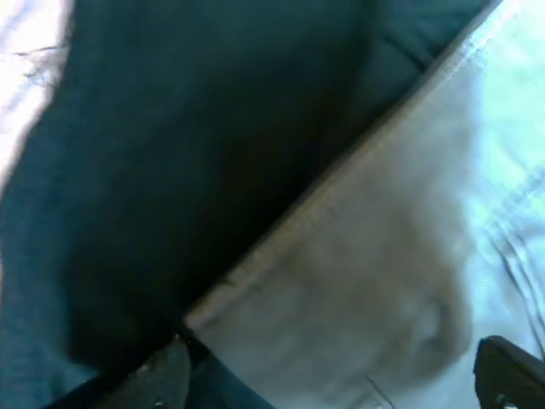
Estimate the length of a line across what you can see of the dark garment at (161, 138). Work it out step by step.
True size ≈ 6.2 cm
Edges: (69, 49), (261, 234)
Size in pixels = √((261 - 69)² + (234 - 49)²) = 267 px
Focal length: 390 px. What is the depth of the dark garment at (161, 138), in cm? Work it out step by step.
Distance = focal length × true size / size in pixels = 390 × 6.2 / 267 = 9.1 cm
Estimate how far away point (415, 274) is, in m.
0.101
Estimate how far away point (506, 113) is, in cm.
10.0
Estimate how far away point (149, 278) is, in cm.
9.8
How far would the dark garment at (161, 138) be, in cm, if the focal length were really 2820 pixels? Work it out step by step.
Distance = focal length × true size / size in pixels = 2820 × 6.2 / 267 = 65.5 cm
